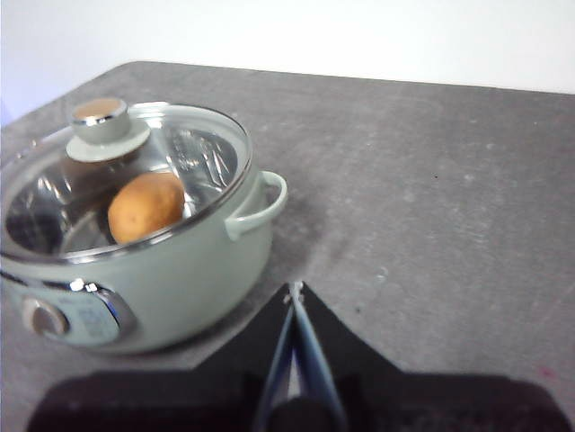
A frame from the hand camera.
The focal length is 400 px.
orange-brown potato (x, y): [145, 205]
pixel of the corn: Corn not visible.
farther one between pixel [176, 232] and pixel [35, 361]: Pixel [35, 361].
